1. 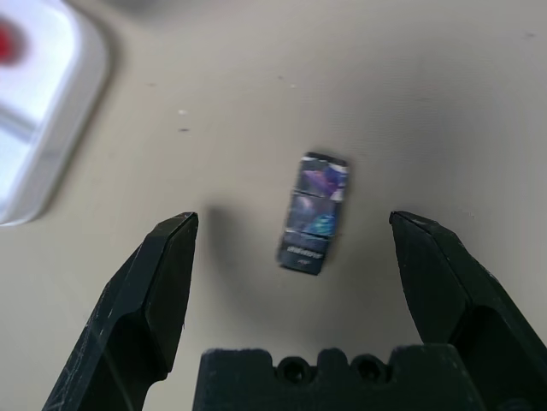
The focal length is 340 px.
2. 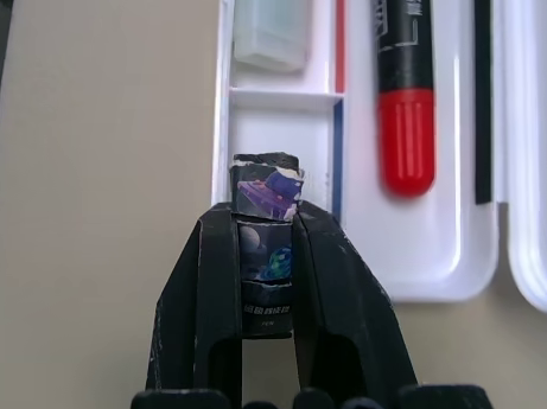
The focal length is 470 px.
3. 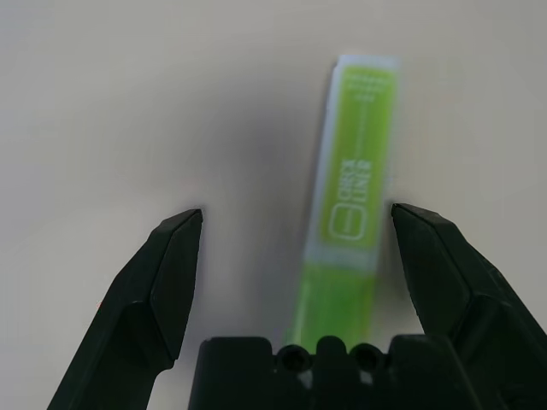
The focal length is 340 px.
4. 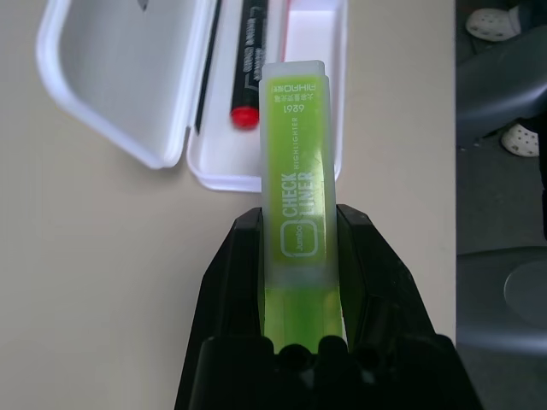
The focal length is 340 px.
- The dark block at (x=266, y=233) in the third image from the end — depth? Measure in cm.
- 10.7 cm
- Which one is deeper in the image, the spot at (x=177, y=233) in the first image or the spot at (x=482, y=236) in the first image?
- The spot at (x=482, y=236) in the first image
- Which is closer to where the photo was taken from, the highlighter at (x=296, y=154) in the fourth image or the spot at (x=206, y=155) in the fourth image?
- The highlighter at (x=296, y=154) in the fourth image
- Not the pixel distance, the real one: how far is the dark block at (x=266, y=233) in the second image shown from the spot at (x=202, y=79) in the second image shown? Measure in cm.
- 6.9 cm
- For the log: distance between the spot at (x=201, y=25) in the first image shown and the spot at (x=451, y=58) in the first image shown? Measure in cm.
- 9.1 cm
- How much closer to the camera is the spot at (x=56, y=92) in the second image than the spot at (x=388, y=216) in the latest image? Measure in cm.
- 3.5 cm
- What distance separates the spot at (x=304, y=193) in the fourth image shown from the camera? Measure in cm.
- 11.0 cm
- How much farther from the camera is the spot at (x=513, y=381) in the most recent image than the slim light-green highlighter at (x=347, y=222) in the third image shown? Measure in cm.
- 64.6 cm
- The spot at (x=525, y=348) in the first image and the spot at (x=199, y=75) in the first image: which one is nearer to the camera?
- The spot at (x=525, y=348) in the first image
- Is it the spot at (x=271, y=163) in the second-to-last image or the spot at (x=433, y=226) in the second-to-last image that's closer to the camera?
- The spot at (x=433, y=226) in the second-to-last image
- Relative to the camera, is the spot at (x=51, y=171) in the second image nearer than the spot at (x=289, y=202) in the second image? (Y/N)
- N
